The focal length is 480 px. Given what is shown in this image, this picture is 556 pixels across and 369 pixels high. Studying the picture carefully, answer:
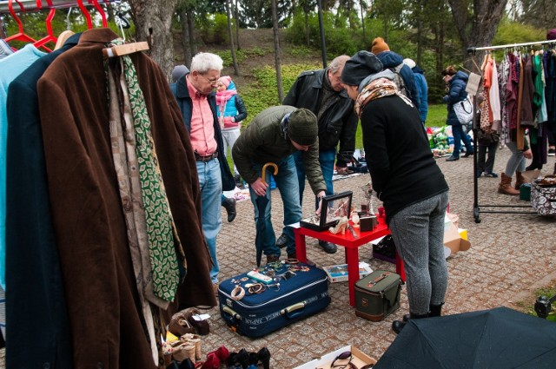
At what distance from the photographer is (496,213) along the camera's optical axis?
6039 mm

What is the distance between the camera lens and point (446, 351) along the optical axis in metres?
1.76

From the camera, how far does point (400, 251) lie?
3166 millimetres

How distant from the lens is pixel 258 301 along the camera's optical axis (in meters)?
3.48

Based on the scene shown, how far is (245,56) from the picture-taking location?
101 ft

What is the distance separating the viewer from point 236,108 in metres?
8.05

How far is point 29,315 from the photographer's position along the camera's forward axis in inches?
53.9

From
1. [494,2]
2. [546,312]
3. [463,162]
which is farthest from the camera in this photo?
[494,2]

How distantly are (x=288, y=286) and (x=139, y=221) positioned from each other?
215cm

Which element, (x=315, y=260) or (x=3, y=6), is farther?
(x=315, y=260)

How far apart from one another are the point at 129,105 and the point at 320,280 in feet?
8.28

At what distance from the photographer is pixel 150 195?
66.5 inches

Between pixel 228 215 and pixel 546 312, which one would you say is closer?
pixel 546 312

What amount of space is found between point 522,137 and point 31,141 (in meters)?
5.81

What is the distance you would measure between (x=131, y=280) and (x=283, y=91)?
24823 millimetres

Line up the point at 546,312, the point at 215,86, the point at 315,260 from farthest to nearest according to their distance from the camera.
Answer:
the point at 315,260
the point at 215,86
the point at 546,312

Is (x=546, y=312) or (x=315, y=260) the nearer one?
(x=546, y=312)

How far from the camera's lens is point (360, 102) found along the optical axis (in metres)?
3.02

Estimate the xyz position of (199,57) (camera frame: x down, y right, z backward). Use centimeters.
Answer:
(-98, -61, -368)

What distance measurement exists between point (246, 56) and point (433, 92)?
39.2ft

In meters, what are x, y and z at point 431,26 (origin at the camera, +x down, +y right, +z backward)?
(-9.45, 9.16, -28.39)

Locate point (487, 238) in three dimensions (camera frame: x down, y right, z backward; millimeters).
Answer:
(597, 2324, -5262)

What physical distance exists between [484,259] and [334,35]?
33.0m
